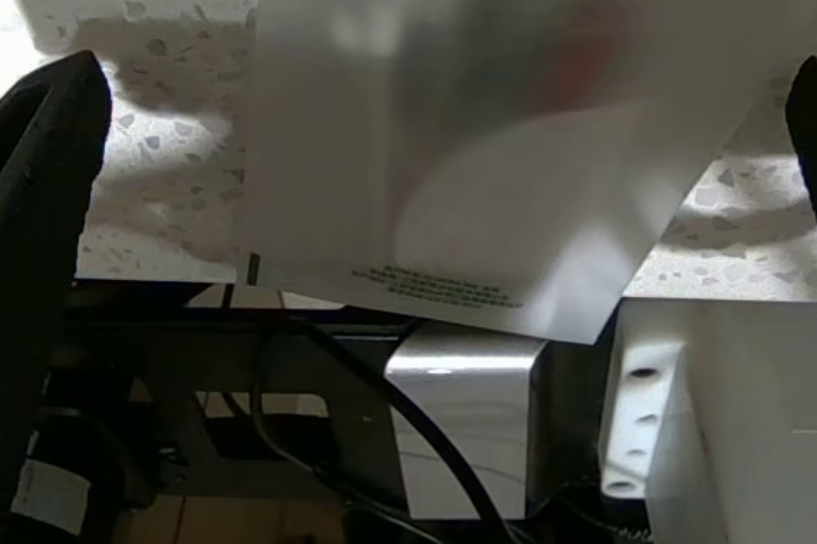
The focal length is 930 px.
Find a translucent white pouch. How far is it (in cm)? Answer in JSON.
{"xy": [530, 32], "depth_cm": 11.8}
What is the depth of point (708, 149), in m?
0.13
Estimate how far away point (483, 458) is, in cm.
36.6
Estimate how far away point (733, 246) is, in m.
0.16
